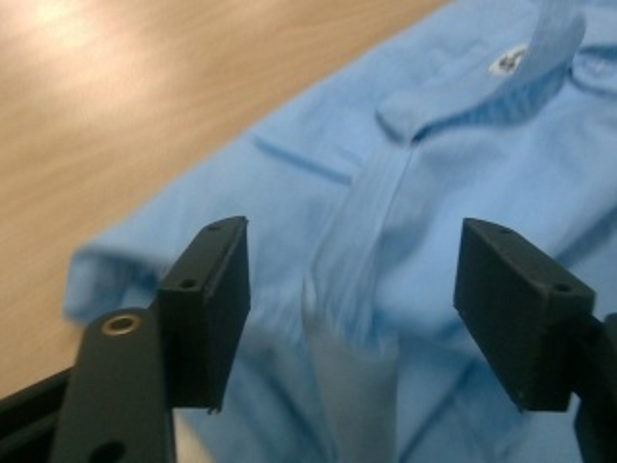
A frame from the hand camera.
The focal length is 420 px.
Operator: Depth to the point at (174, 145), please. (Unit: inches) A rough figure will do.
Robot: ~8 inches
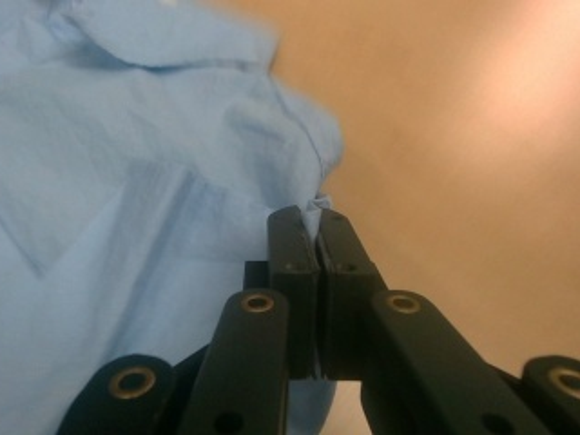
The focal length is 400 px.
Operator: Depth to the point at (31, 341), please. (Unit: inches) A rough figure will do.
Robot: ~4 inches
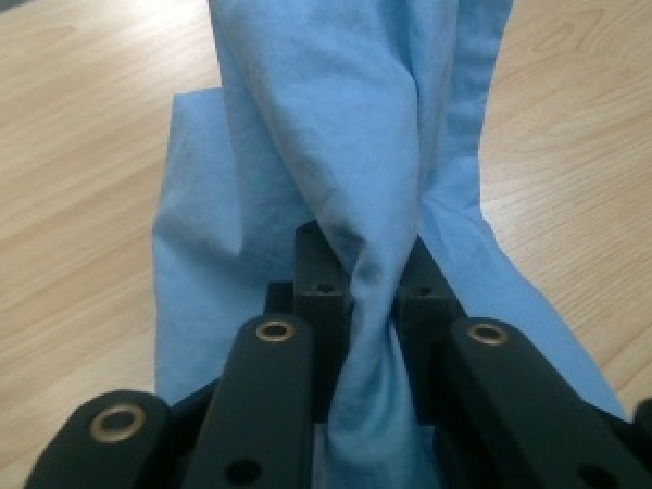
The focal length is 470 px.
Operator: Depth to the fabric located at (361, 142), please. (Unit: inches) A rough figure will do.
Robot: ~3 inches
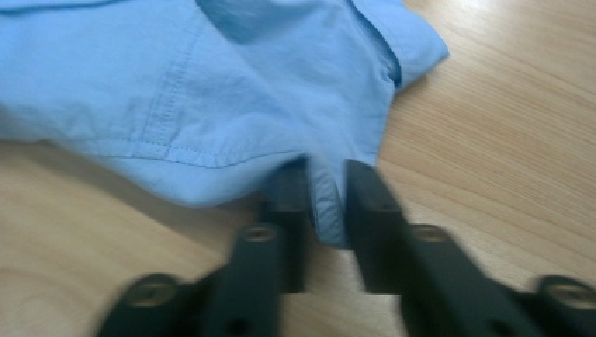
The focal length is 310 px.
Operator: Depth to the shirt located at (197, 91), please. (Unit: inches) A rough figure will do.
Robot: ~5 inches
